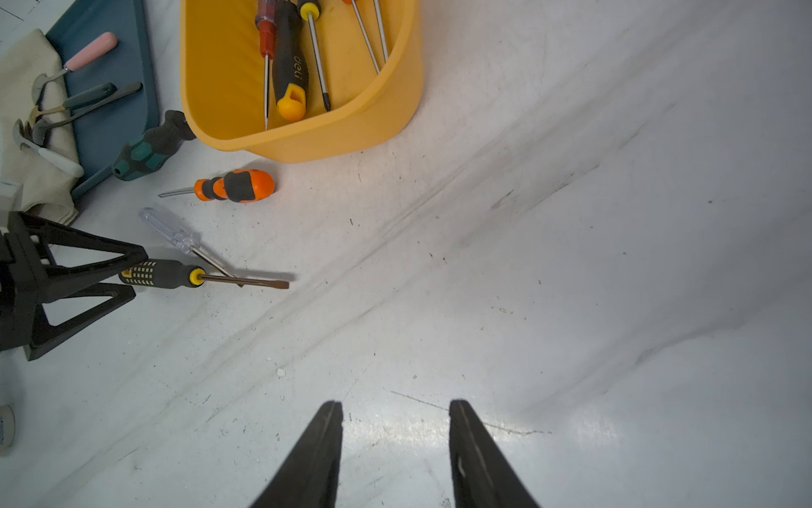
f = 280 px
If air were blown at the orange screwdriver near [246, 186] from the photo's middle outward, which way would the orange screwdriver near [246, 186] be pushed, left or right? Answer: left
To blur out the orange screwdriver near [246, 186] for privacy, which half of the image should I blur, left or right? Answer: left
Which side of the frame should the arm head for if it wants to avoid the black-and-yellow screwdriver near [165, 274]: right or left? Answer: right
